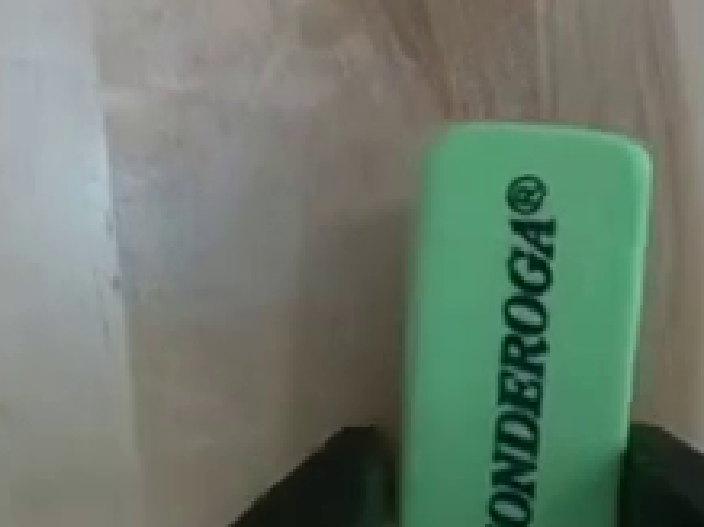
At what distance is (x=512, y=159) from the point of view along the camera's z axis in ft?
0.316

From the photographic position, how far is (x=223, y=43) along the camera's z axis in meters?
0.107

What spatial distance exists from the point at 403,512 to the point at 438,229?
0.027 meters

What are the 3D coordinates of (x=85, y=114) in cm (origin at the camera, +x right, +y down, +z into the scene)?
(-2.7, -1.5, 10.8)

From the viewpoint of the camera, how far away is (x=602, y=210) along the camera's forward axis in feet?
0.317

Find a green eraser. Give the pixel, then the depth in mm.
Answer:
(509,412), 98 mm

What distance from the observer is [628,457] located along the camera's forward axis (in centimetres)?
9.9

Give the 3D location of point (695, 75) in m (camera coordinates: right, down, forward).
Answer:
(0.035, -0.019, 0.105)

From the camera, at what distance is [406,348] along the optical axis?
10.0 centimetres

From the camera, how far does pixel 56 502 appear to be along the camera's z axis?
0.111 meters

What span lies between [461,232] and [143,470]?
1.68 inches

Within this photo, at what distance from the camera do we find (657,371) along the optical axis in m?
0.108

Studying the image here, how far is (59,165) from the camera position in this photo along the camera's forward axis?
10.8 centimetres
